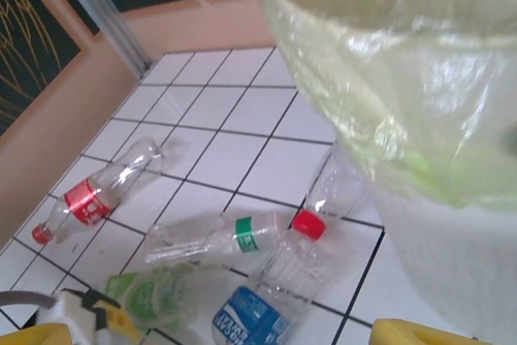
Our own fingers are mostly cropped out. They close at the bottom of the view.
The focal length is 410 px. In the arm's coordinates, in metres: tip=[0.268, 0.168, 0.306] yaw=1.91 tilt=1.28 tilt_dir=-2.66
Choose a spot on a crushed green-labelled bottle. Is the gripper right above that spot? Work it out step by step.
Crushed green-labelled bottle: at (152, 296)
Going straight down, the gripper lands: below the image
Error right in the image ≈ -0.189 m
Error up in the image ≈ 0.185 m
Image right, in the arm's axes = (cos(yaw), sin(yaw)) = (cos(1.91), sin(1.91)) = (-0.333, 0.943)
Image up, in the arm's axes = (-sin(yaw), cos(yaw)) = (-0.943, -0.333)
Move = error right · image right + error up · image up = -0.189 · (-0.333, 0.943) + 0.185 · (-0.943, -0.333) = (-0.112, -0.240) m
New position = tip + move = (0.268, 0.168) + (-0.112, -0.240) = (0.156, -0.072) m
Distance to move = √((-0.112)² + (-0.240)²) = 0.265 m
Lined up (within 0.02 m)? 0.265 ≥ 0.02, so no
